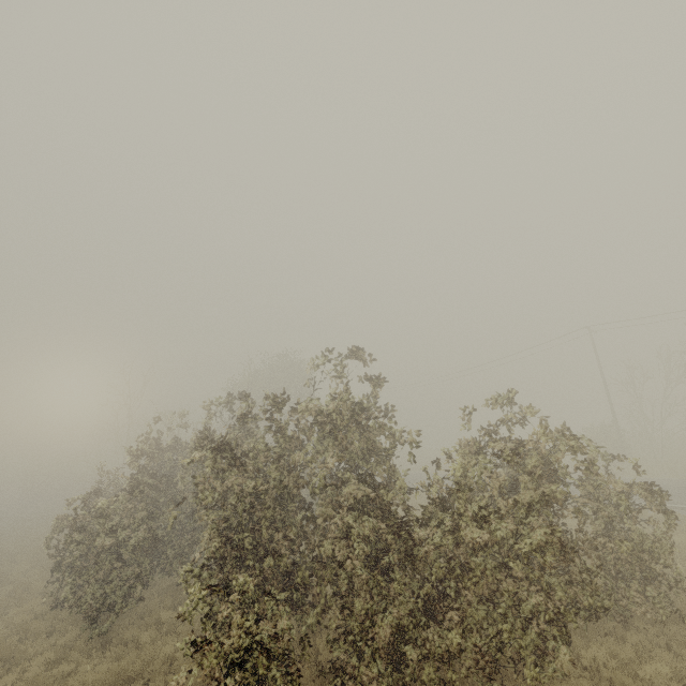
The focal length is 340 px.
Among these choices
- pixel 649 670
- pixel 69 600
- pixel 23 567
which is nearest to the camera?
pixel 649 670

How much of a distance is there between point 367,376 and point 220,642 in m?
6.51

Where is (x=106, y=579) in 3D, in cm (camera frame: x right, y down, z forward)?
(-759, 759, 1101)

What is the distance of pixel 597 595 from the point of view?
6.80 meters

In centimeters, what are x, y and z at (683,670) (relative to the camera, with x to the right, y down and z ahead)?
(664, 638, 669)

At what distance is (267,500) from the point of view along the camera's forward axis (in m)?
8.15

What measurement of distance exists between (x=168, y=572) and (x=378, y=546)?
10037 mm

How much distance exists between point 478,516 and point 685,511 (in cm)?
1694

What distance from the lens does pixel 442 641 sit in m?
6.20

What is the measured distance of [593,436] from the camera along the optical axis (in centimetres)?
2984

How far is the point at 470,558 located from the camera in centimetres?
713

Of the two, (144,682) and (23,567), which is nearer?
(144,682)

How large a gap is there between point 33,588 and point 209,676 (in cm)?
1652

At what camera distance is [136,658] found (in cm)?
913

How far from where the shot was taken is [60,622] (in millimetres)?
11281

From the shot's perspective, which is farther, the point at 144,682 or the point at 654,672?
the point at 144,682

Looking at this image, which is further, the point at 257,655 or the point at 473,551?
the point at 473,551

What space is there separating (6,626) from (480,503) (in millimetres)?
17222

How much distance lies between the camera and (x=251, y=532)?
335 inches

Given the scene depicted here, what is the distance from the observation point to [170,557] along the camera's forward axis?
12391mm

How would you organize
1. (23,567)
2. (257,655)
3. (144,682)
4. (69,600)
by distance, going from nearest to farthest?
(257,655) → (144,682) → (69,600) → (23,567)

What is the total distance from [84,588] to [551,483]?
45.0ft
